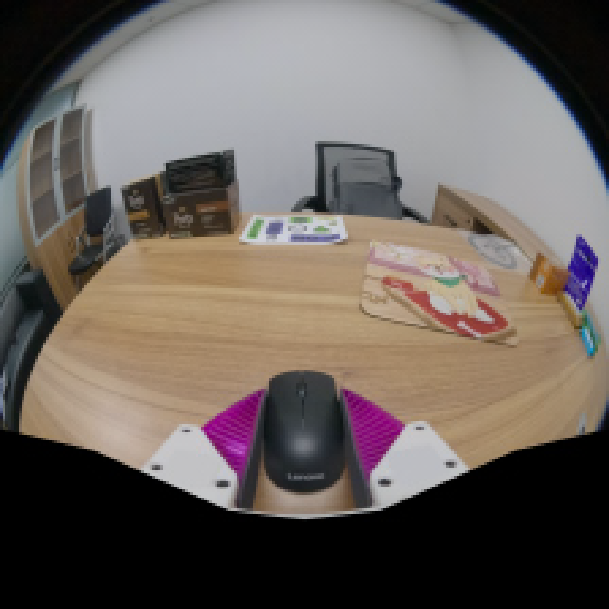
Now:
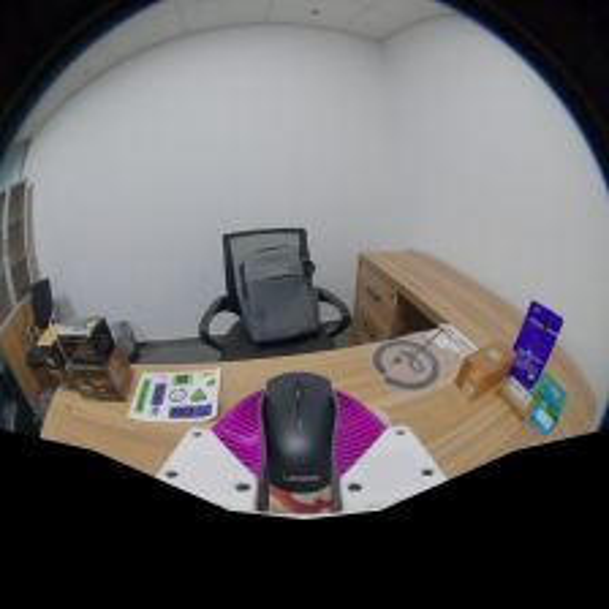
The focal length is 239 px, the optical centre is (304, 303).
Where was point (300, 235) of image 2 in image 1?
[388, 155]
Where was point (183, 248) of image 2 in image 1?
[267, 157]
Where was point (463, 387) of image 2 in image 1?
[536, 278]
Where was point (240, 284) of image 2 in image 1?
[331, 184]
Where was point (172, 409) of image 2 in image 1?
[293, 236]
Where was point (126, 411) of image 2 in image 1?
[235, 239]
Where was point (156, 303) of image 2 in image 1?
hidden
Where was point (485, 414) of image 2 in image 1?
[551, 307]
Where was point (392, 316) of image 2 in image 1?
hidden
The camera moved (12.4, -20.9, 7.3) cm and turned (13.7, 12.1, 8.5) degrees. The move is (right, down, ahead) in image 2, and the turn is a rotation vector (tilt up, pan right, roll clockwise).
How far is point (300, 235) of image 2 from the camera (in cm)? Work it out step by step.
Match in image 1: (388, 155)
Lens distortion: too large to triangulate
Depth by eye ≈ 116.9 cm
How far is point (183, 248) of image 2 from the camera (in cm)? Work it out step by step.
Match in image 1: (267, 157)
Lens distortion: too large to triangulate
Depth by eye ≈ 137.5 cm
